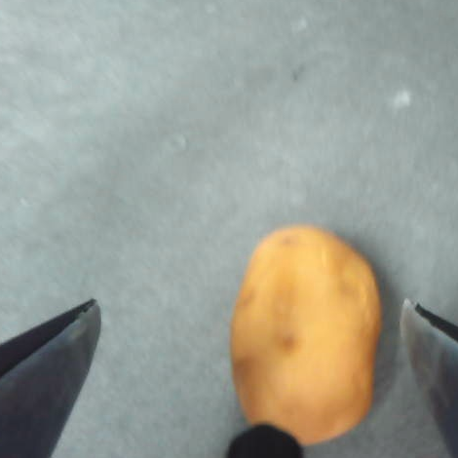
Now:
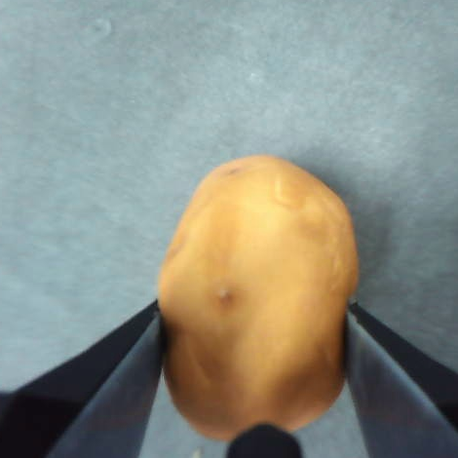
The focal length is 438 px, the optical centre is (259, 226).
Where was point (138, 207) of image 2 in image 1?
[185, 294]
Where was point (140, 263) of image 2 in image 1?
[179, 344]
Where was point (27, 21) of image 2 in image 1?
[119, 129]
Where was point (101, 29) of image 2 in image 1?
[178, 144]
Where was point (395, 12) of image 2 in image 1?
[418, 164]
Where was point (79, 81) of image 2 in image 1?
[153, 183]
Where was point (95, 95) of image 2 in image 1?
[164, 196]
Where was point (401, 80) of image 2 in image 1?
[419, 220]
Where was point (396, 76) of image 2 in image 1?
[414, 216]
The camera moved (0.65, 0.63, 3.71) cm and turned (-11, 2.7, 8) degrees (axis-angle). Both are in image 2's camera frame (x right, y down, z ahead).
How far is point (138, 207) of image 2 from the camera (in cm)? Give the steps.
Same point in image 1: (185, 294)
Lens distortion: small
Without the rotation = (185, 294) rotated by (11, -2.7, -8) degrees = (169, 221)
Disparity in x = 169 - 138 = 31 px
Pixels from centre = 169 - 259 = -90 px
Depth = (focal length * move right - pixels from centre * move ahead) / disparity = (438 * 0.65 - (-90) * 3.71) / 31 = (284.7 - (-333.9)) / 31 = 618.6 / 31 = 20.0 cm
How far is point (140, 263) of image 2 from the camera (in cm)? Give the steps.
Same point in image 1: (179, 344)
Lens distortion: small
Without the rotation = (179, 344) rotated by (11, -2.7, -8) degrees = (172, 269)
Disparity in x = 172 - 140 = 32 px
Pixels from centre = 172 - 259 = -87 px
Depth = (focal length * move right - pixels from centre * move ahead) / disparity = (438 * 0.65 - (-87) * 3.71) / 32 = (284.7 - (-322.77)) / 32 = 607.47 / 32 = 19.0 cm
